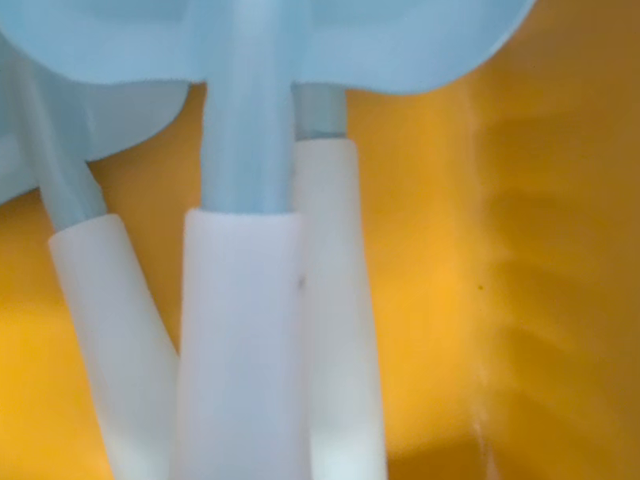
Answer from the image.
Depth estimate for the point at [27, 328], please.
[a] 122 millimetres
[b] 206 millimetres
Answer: a
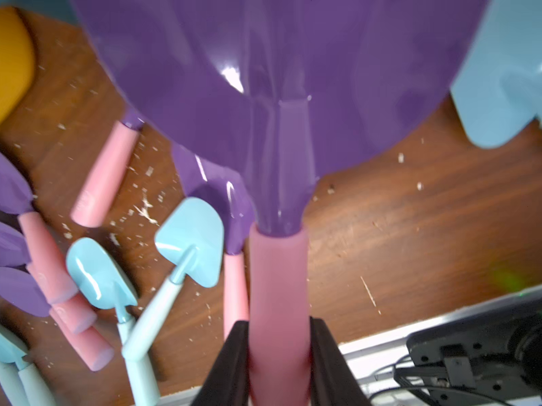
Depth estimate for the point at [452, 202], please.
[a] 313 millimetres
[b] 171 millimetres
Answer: b
